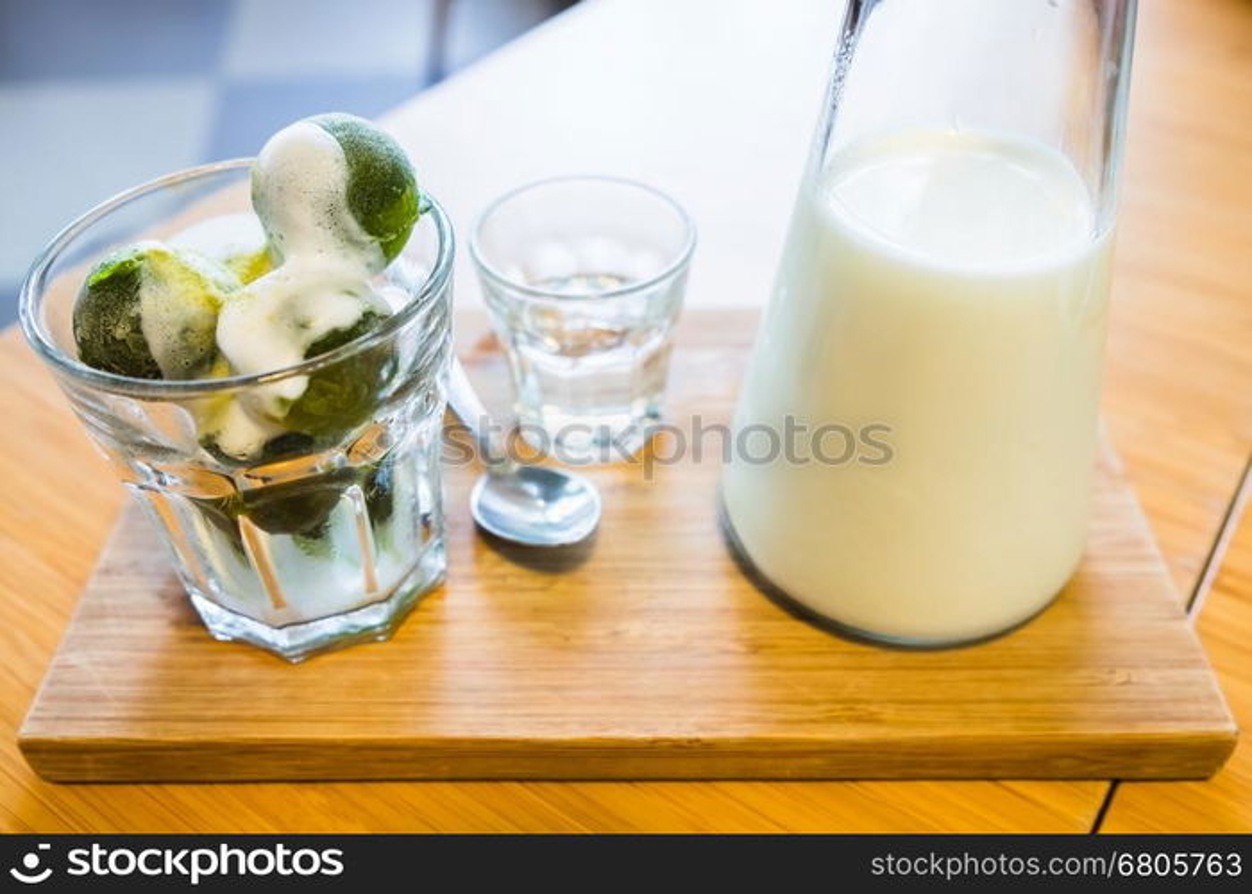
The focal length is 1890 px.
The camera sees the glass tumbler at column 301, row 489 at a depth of 37.9 centimetres.
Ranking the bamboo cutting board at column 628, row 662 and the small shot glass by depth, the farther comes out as the small shot glass.
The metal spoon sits 44.0 centimetres from the camera.
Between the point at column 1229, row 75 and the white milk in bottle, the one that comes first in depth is the white milk in bottle.
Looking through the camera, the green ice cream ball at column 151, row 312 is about 35.2 centimetres away.
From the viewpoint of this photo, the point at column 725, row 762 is 38.7 centimetres away.
